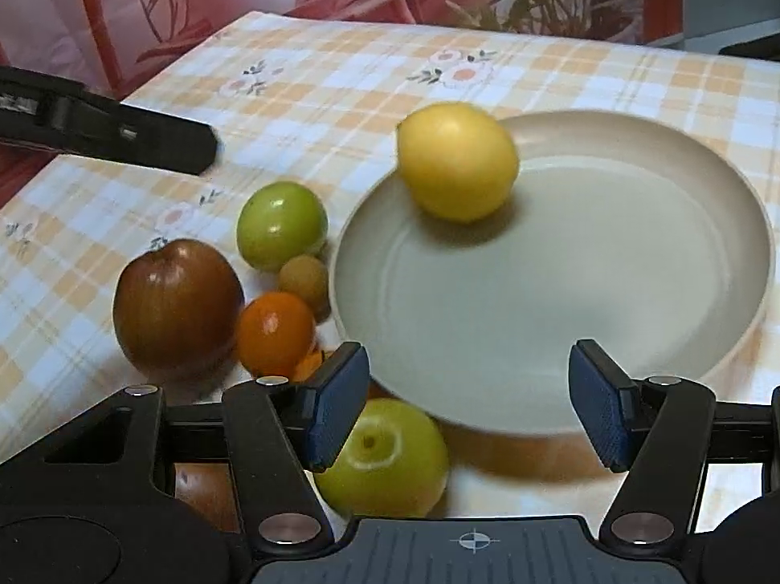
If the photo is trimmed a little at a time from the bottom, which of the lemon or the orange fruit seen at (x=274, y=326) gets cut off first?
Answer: the orange fruit
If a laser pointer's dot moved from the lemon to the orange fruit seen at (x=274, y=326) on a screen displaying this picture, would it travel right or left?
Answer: left
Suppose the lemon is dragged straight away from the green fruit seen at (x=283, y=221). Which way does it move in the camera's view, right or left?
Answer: right
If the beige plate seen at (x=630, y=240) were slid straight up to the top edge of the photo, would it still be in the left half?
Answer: no
